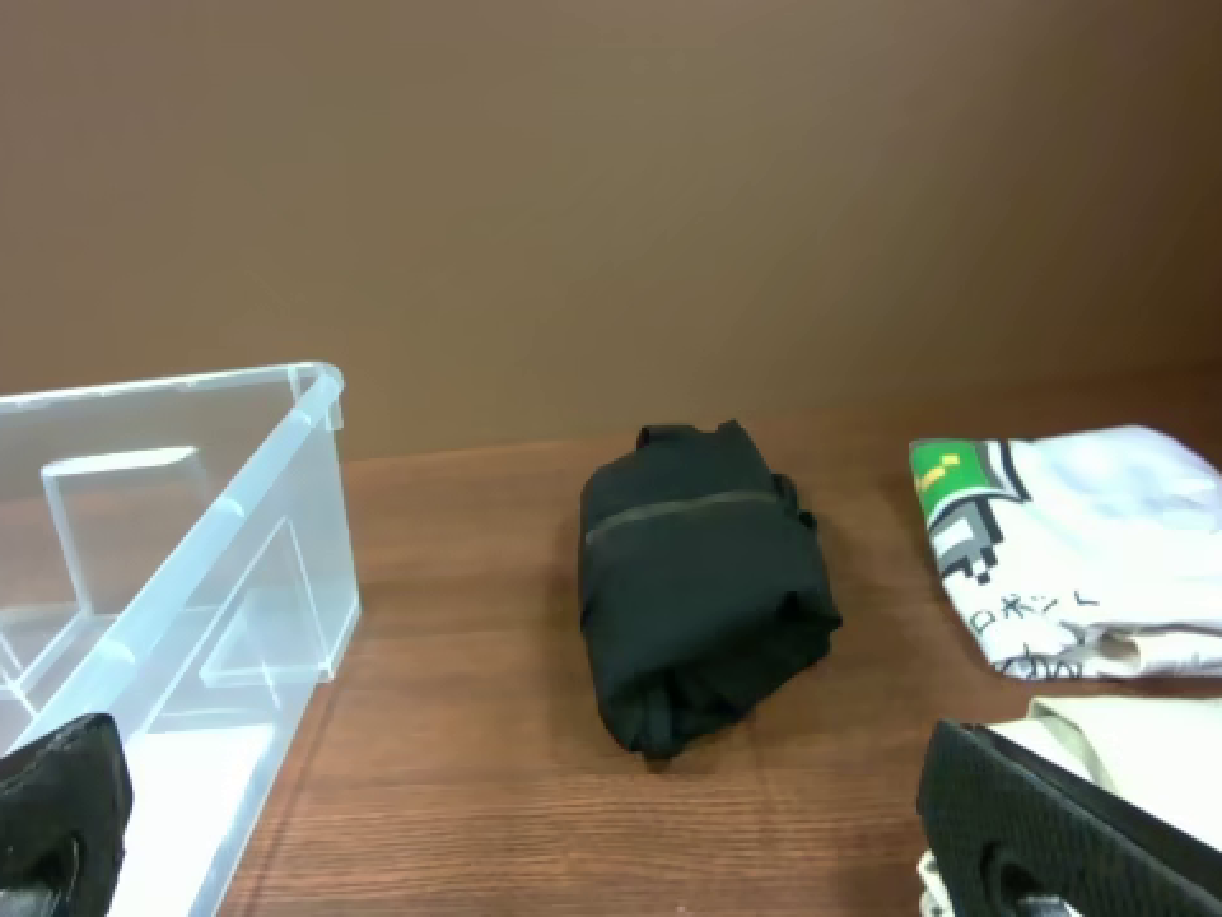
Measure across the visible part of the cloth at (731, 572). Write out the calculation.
Real size ≈ 10.5 cm
Endpoints: (581, 612), (818, 550)
Size in the image = sqrt((818 - 581)^2 + (612 - 550)^2) = 245 px
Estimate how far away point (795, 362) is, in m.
0.608
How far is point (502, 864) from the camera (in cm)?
29.8
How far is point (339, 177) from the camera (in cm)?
55.2
